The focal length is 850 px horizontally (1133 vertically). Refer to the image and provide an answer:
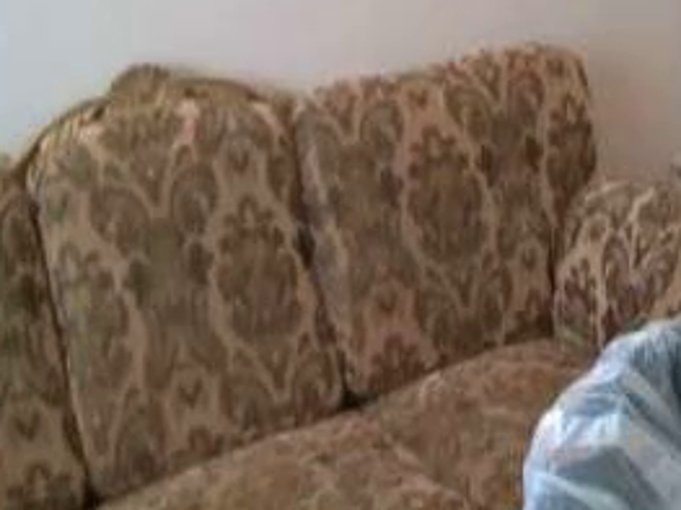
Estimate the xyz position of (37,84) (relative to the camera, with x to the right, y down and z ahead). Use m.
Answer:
(-0.640, -0.271, 1.980)

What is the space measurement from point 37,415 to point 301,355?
0.515 meters

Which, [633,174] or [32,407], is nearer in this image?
[32,407]

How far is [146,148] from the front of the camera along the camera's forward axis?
1.804 m

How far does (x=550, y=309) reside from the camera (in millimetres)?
1995

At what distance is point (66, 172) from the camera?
1.774 m

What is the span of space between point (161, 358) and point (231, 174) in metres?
0.321

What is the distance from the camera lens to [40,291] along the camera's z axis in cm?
173.0

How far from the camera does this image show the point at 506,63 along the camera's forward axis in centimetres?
203.6

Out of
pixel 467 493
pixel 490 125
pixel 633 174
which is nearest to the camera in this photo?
pixel 467 493

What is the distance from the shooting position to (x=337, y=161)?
1.893m

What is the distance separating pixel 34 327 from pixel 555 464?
1601 mm

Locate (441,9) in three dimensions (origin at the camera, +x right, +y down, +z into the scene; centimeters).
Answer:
(27.7, -48.7, 226.5)

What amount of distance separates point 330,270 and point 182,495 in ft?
1.621

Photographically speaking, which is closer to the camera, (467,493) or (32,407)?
(467,493)

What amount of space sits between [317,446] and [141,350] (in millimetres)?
385

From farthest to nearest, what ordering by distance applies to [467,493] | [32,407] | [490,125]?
[490,125], [32,407], [467,493]

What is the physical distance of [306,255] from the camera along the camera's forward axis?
187.9 centimetres

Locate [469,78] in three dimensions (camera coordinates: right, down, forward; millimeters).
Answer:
(312, -310, 1994)

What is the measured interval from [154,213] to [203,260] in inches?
4.59

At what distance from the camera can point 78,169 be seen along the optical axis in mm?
1777

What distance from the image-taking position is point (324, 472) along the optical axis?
5.067 feet
